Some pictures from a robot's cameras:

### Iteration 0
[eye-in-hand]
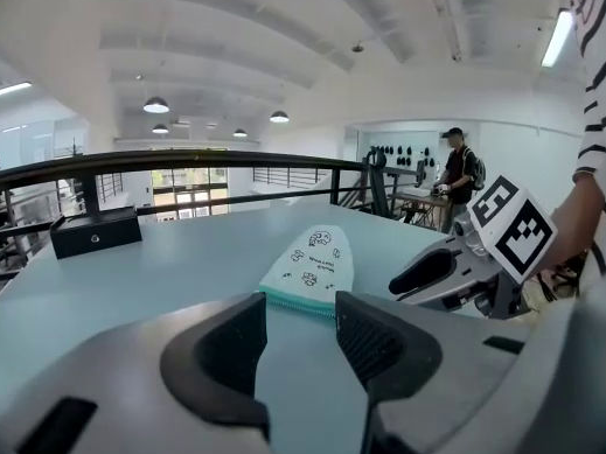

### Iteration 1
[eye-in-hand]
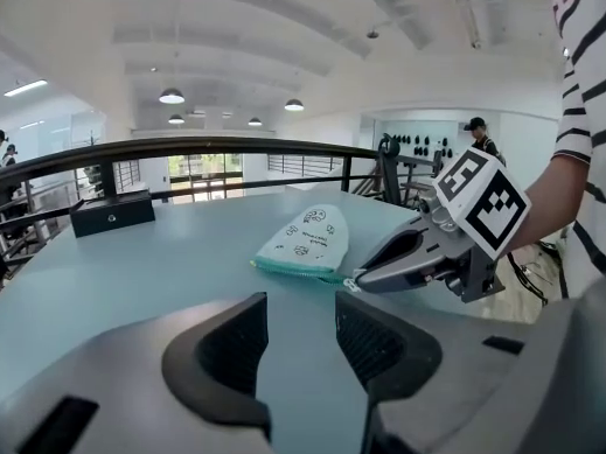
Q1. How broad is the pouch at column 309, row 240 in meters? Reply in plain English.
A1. 0.13 m or so.

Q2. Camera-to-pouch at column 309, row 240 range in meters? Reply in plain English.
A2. The camera is 0.30 m from the pouch at column 309, row 240.

